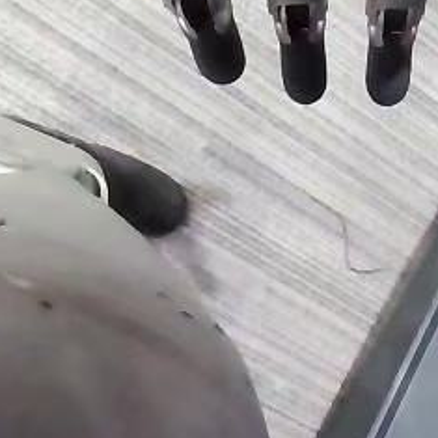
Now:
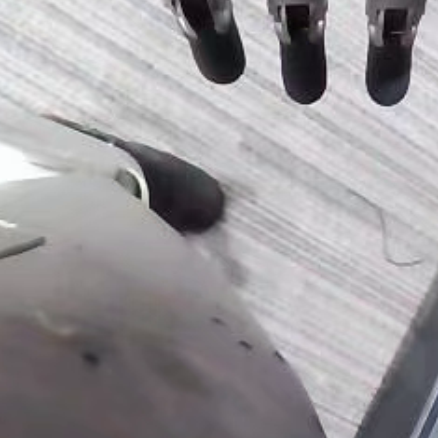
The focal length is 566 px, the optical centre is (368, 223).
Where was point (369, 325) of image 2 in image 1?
[329, 331]
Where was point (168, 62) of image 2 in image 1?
[134, 66]
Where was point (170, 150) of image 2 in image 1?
[133, 152]
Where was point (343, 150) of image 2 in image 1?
[308, 158]
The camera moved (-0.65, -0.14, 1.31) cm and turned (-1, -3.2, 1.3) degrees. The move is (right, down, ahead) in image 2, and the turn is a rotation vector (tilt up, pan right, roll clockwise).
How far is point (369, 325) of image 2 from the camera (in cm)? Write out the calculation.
Same point in image 1: (329, 331)
Lens distortion: small
Corrected for the turn = (329, 331) rotated by (1, 3.2, -1.3) degrees = (363, 321)
Disparity in x = 363 - 369 = -6 px, too small to triangulate
Depth ≈ 62.7 cm
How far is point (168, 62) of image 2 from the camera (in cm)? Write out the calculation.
Same point in image 1: (134, 66)
Lens distortion: small
Corrected for the turn = (134, 66) rotated by (1, 3.2, -1.3) degrees = (166, 64)
Disparity in x = 166 - 168 = -2 px, too small to triangulate
Depth ≈ 58.1 cm
